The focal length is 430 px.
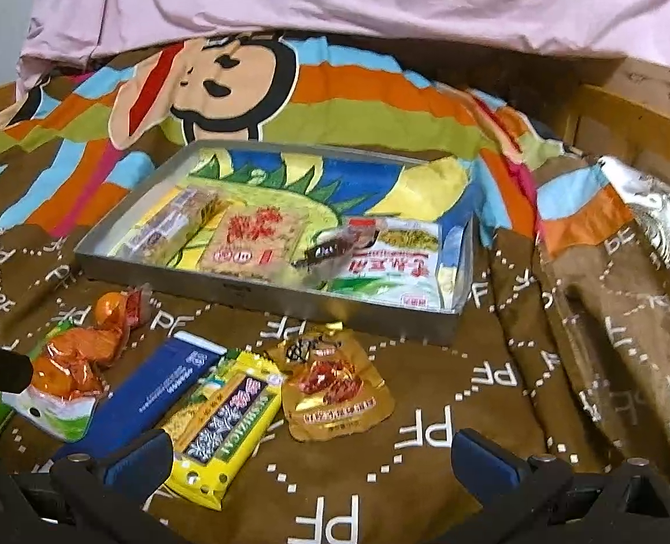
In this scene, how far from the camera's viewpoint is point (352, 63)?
2.063 ft

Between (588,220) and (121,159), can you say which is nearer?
(588,220)

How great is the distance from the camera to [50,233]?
408mm

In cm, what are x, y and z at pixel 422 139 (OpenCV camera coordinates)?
(11.9, -18.3, 56.5)

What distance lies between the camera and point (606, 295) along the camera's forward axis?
0.259 metres

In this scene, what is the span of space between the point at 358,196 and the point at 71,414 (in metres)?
0.370

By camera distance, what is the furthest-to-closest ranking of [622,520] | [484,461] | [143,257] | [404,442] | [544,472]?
[143,257] > [404,442] > [484,461] > [544,472] > [622,520]

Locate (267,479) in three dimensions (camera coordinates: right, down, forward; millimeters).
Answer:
(-34, 105, 201)

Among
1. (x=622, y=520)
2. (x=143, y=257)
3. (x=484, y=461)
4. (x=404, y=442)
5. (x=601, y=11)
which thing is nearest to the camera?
(x=622, y=520)

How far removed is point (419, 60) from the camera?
71.1cm

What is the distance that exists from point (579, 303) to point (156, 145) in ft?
1.676

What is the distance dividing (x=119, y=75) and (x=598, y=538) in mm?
854

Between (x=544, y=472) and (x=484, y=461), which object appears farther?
(x=484, y=461)

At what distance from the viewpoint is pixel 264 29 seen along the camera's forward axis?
672 millimetres

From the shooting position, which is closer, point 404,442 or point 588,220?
point 404,442

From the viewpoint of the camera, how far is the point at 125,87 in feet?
2.002

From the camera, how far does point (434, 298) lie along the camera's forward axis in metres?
0.340

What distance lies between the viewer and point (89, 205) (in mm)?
426

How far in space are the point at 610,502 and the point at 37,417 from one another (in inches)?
11.15

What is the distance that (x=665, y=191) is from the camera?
0.347 metres

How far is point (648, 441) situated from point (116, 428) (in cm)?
30.8

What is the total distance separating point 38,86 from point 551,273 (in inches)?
37.81

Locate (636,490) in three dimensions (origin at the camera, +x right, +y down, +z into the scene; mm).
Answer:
(67, 44, 68)
